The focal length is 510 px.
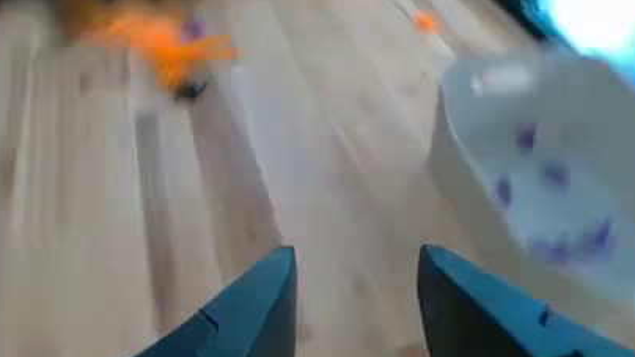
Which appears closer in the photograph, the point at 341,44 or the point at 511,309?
the point at 511,309

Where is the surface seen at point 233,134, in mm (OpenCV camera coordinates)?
(-68, -36, 415)

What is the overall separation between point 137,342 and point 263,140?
0.183 meters

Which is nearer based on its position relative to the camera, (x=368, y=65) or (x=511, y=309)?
(x=511, y=309)

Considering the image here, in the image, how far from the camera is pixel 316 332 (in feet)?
0.999

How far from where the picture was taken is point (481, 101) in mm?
393

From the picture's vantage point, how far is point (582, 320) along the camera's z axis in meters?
0.275

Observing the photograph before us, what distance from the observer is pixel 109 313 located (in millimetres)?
304

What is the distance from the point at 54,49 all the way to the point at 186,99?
0.493ft

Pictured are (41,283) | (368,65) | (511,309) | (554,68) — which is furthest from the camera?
(368,65)

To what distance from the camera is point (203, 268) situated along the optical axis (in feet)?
1.080

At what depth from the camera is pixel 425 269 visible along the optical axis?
0.100 meters

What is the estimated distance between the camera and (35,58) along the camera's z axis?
1.531ft

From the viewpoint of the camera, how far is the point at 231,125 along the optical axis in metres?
0.422

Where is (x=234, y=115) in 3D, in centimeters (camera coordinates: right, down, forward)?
(-6.9, -5.3, 43.0)

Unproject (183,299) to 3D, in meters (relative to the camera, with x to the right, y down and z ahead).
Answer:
(-0.083, 0.074, 0.314)

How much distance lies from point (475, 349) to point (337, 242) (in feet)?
0.894

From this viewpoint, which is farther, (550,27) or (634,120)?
(550,27)

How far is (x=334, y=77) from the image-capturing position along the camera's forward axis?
1.554 feet

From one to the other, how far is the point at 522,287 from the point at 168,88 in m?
0.325

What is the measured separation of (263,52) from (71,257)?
10.31 inches

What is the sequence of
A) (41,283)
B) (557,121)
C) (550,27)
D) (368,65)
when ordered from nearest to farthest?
(41,283) < (557,121) < (368,65) < (550,27)

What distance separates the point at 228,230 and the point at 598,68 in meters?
0.296
